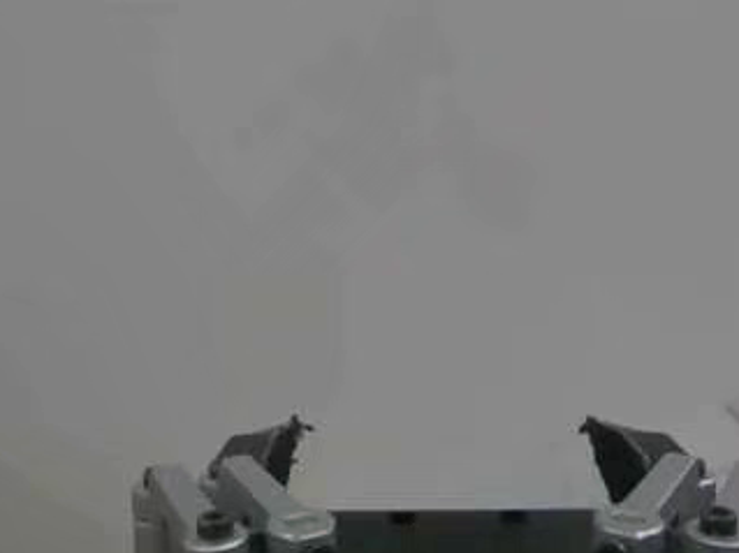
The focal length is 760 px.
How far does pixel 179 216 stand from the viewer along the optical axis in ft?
2.086

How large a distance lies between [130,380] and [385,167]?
0.934 feet

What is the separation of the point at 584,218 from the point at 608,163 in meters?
0.050

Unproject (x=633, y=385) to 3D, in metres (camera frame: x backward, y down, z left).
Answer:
(-0.670, 0.096, -0.235)

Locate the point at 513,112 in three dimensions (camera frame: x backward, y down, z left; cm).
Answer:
(-61.9, -13.5, -11.8)

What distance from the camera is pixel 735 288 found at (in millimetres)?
651

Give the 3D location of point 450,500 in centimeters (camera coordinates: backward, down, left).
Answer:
(-69.3, 20.3, -7.4)

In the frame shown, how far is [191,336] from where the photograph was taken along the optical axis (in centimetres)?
65.8

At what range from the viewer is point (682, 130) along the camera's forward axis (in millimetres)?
622

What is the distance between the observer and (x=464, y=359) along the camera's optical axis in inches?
26.11

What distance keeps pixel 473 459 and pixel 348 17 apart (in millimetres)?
394

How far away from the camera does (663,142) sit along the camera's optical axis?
624mm

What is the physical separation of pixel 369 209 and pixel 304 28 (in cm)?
15.3

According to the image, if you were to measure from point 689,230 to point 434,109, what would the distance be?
9.52 inches

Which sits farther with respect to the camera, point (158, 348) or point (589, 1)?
point (158, 348)

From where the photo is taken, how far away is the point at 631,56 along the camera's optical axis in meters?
0.610

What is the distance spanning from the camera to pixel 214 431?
2.220 feet

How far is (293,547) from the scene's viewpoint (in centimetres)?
16.4

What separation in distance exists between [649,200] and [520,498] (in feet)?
0.954
